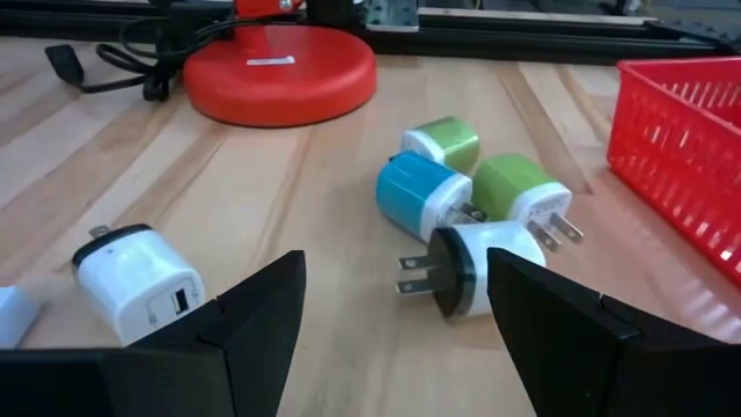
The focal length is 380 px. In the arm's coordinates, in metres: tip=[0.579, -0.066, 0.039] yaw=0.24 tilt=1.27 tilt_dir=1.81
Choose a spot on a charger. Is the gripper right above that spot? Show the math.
Charger: at (137, 278)
Spot straight below the gripper: (398, 350)
Offset right in the picture ≈ -0.085 m
Offset up in the picture ≈ 0.006 m
Picture right, in the arm's axes = (cos(yaw), sin(yaw)) = (cos(0.24), sin(0.24)) = (0.971, 0.238)
Picture up, in the arm's axes = (-sin(yaw), cos(yaw)) = (-0.238, 0.971)
Move = offset right * picture right + offset up * picture up = -0.085 * (0.971, 0.238) + 0.006 * (-0.238, 0.971) = (-0.084, -0.014) m
Goal = tip + move = (0.579, -0.066) + (-0.084, -0.014) = (0.495, -0.080) m
Length of the move = sqrt((-0.084)^2 + (-0.014)^2) = 0.085 m
Lined up (within 0.02 m)? 0.085 >= 0.02, so no
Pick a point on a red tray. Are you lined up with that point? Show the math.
Red tray: at (675, 140)
Spot straight below the gripper: (398, 350)
Offset right in the picture ≈ 0.133 m
Offset up in the picture ≈ 0.081 m
Picture right, in the arm's axes = (cos(yaw), sin(yaw)) = (cos(0.24), sin(0.24)) = (0.971, 0.238)
Picture up, in the arm's axes = (-sin(yaw), cos(yaw)) = (-0.238, 0.971)
Move = offset right * picture right + offset up * picture up = 0.133 * (0.971, 0.238) + 0.081 * (-0.238, 0.971) = (0.110, 0.110) m
Goal = tip + move = (0.579, -0.066) + (0.110, 0.110) = (0.689, 0.044) m
Length of the move = sqrt(0.110^2 + 0.110^2) = 0.156 m
Lined up (within 0.02 m)? 0.156 >= 0.02, so no
